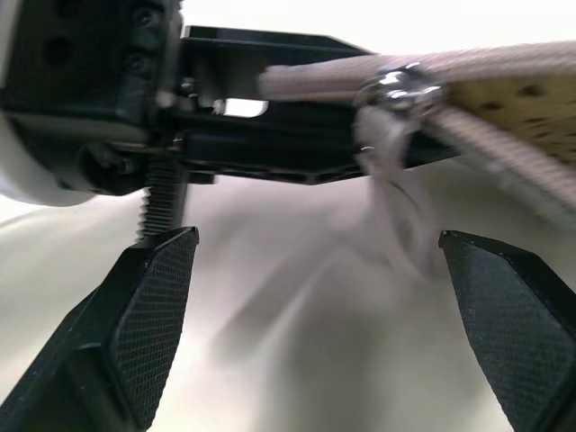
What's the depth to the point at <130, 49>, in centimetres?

That's 7.5 cm.

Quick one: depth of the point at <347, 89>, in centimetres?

About 7.7 cm from the camera.

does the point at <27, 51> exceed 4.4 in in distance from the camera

No

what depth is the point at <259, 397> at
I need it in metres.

Estimated at 0.112 m.

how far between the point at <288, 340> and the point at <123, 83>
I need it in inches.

Around 3.7 in, point to point.

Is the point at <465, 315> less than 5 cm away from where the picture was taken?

No

